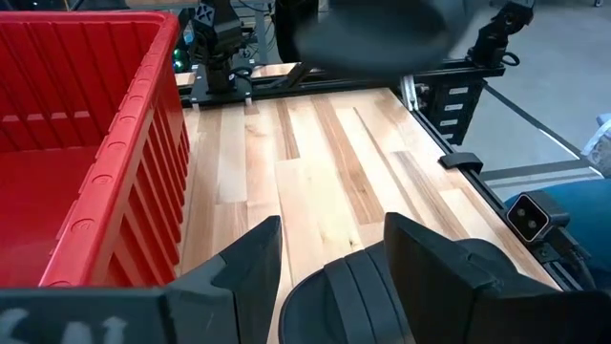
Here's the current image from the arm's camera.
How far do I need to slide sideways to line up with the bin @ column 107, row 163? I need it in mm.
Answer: Left: 119 millimeters.
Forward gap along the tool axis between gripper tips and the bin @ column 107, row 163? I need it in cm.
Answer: About 6.1 centimeters.
